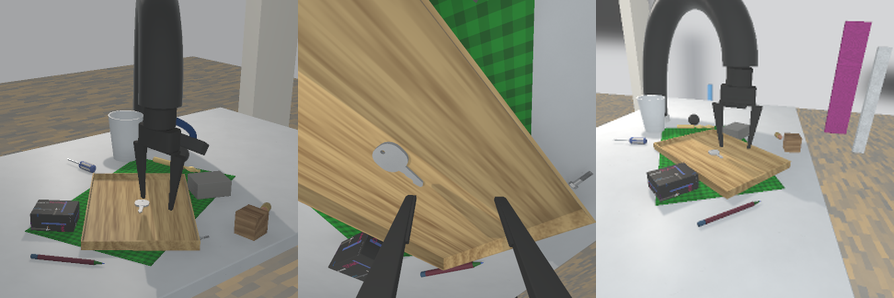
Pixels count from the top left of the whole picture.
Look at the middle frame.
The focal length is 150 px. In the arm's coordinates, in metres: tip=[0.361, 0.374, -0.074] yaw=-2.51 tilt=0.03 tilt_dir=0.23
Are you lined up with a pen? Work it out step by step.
Pen: at (456, 268)
Going straight down, the gripper lands at: (453, 175)
Error right in the picture: about 0.015 m
Error up in the picture: about -0.205 m
Picture right, in the arm's axes = (cos(yaw), sin(yaw)) = (cos(-2.51), sin(-2.51)) = (-0.807, -0.590)
Picture up, in the arm's axes = (-sin(yaw), cos(yaw)) = (0.590, -0.807)
Move = error right * picture right + error up * picture up = 0.015 * (-0.807, -0.590) + (-0.205) * (0.590, -0.807) = (-0.133, 0.157) m
New position = tip + move = (0.361, 0.374) + (-0.133, 0.157) = (0.228, 0.531) m
Length of the move = sqrt((-0.133)^2 + 0.157^2) = 0.206 m
Lined up (within 0.02 m)? 0.206 >= 0.02, so no
